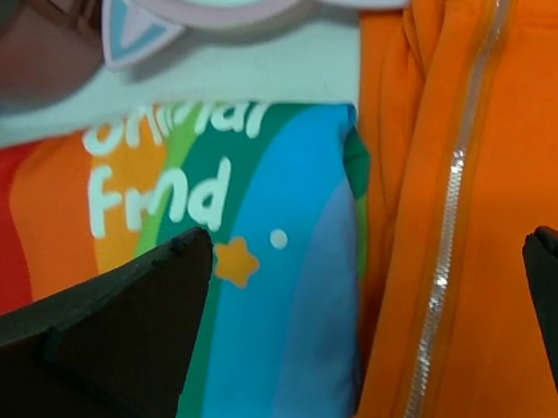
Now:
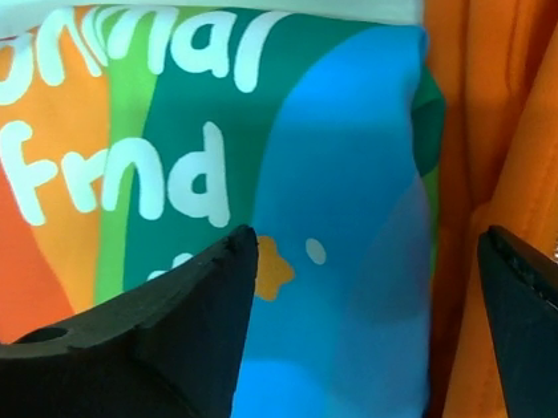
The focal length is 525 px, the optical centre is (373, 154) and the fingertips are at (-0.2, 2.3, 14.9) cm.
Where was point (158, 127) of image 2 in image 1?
[192, 164]
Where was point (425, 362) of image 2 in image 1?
[354, 326]
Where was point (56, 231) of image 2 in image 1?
[110, 243]
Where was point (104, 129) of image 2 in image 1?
[157, 175]
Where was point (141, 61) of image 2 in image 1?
[190, 128]
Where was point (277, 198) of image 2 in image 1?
[257, 202]
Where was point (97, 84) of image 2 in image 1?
[158, 148]
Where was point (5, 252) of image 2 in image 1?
[70, 259]
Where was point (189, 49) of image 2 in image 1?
[221, 118]
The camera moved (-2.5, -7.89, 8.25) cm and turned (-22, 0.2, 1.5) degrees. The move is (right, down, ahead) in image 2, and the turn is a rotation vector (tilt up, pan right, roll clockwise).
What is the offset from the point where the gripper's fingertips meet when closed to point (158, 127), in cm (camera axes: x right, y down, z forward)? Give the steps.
In image 1: (192, 164)
Lens distortion: small
Without the rotation = (192, 164) rotated by (22, -0.2, -1.5) degrees = (175, -41)
Shift in y = -41 − 127 = -168 px
Pixels from centre = -41 − 154 = -195 px
Depth = (focal length × move down − pixels from centre × move ahead) / shift = (525 × (-7.89) − (-195) × 8.25) / (-168) = (-4142.25 − (-1608.75)) / (-168) = -2533.5 / (-168) = 15.1 cm
Right of the camera = (x − centre x) × depth / focal length = (158 − 373) × 15.1 / 525 = -6.2 cm
Down from the camera = (y − centre y) × depth / focal length = (127 − 154) × 15.1 / 525 = -0.8 cm
From the fingertips = (right, down, depth) − fingertips = (-6.2, -0.8, 15.1) − (-0.2, 2.3, 14.9) = (-6.0, -3.1, 0.2) cm
Between the fingers? no
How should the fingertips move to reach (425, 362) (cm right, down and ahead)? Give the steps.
In image 1: (354, 326)
Lens distortion: small
Without the rotation = (354, 326) rotated by (22, -0.2, -1.5) degrees = (355, 119)
Shift in y = 119 − 362 = -243 px
Pixels from centre = 119 − 154 = -35 px
Depth = (focal length × move down − pixels from centre × move ahead) / shift = (525 × (-7.89) − (-35) × 8.25) / (-243) = (-4142.25 − (-288.75)) / (-243) = -3853.5 / (-243) = 15.9 cm
Right of the camera = (x − centre x) × depth / focal length = (425 − 373) × 15.9 / 525 = 1.6 cm
Down from the camera = (y − centre y) × depth / focal length = (362 − 154) × 15.9 / 525 = 6.3 cm
From the fingertips = (right, down, depth) − fingertips = (1.6, 6.3, 15.9) − (-0.2, 2.3, 14.9) = (1.8, 4.0, 1.0) cm
Between the fingers? no
